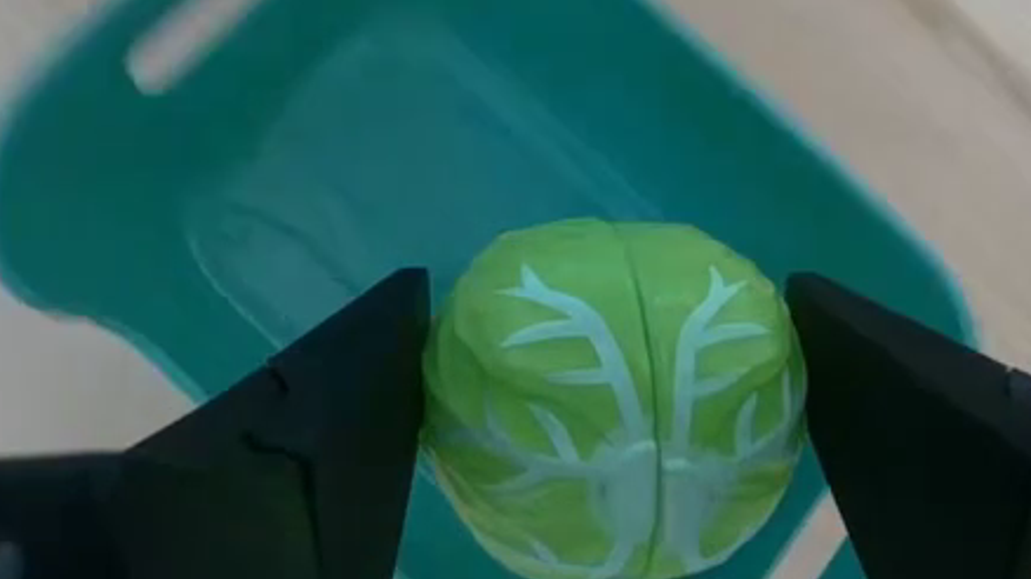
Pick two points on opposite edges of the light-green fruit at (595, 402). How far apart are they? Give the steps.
Actual size ≈ 4.6 cm
Endpoints: (429, 402), (801, 402)
Size in pixels = 801 - 429 = 372 px
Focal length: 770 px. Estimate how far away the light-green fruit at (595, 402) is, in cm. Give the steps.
Distance = focal length · actual size / size in pixels = 770 · 4.6 / 372 = 9.5 cm
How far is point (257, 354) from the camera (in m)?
0.162
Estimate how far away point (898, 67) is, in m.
0.203
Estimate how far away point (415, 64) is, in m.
0.180
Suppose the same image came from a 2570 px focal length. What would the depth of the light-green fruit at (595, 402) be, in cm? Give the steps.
Distance = focal length · actual size / size in pixels = 2570 · 4.6 / 372 = 31.8 cm
